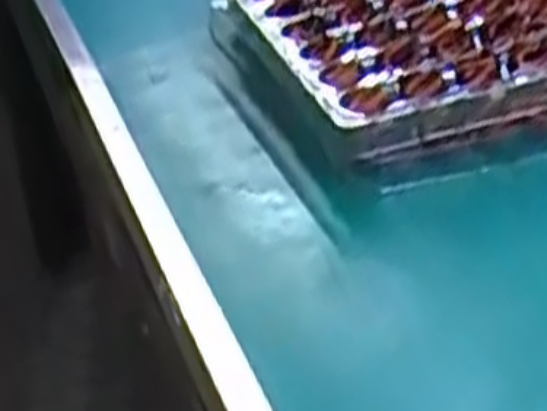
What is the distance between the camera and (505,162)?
681mm

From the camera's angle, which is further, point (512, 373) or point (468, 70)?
point (512, 373)

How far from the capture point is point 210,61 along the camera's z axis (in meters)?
0.92

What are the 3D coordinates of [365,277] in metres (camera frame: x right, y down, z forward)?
(0.051, 0.040, 0.641)

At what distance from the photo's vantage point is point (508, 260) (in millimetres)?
715

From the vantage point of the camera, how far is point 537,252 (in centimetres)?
72.2

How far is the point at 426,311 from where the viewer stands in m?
0.69

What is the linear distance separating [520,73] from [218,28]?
301mm

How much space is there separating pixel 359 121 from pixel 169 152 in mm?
125

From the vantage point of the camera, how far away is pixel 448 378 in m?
0.73

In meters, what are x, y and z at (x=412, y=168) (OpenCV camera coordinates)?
(0.078, -0.021, 0.655)

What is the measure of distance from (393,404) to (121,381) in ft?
0.69

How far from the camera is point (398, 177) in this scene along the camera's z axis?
0.66 meters

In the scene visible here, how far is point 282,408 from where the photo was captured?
72.1cm

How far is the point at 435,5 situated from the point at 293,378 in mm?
252

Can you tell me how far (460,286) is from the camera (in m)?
0.70

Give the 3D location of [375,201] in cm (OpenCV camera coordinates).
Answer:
(5.7, -0.2, 65.5)

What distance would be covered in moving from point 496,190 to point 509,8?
0.12 metres

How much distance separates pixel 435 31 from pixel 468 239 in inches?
5.04

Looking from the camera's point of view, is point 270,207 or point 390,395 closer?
point 270,207
